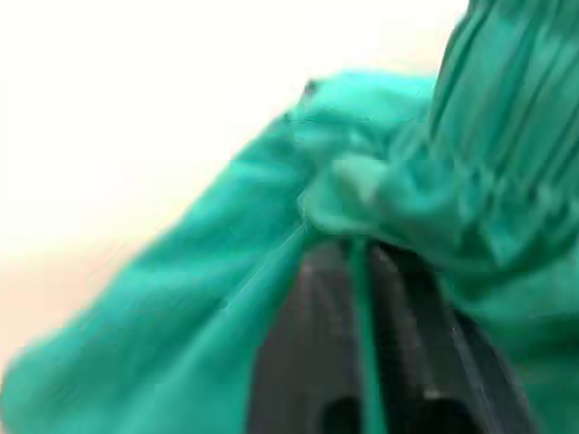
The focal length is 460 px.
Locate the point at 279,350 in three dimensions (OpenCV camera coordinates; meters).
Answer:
(-0.001, 0.019, 0.066)

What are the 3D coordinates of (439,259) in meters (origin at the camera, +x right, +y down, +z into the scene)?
(0.025, 0.007, 0.075)

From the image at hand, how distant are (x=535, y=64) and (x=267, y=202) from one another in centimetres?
7.1

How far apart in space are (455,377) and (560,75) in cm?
5.1

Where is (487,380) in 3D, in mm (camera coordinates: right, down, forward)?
(27, 22, 62)

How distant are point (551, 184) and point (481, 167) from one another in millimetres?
12

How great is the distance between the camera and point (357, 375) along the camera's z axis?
60 millimetres

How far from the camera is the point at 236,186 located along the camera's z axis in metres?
0.13

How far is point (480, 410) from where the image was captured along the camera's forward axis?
0.189ft

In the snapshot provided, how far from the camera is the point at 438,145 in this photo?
7.7 centimetres

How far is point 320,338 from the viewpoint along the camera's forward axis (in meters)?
0.07

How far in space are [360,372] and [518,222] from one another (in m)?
0.04

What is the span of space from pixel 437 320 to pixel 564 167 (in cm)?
3.4

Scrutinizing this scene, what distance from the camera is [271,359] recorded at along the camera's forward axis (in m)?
0.07

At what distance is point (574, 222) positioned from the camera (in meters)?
0.07

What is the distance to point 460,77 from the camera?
0.07m

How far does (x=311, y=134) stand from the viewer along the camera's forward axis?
0.11 metres

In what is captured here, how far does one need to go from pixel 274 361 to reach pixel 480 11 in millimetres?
65
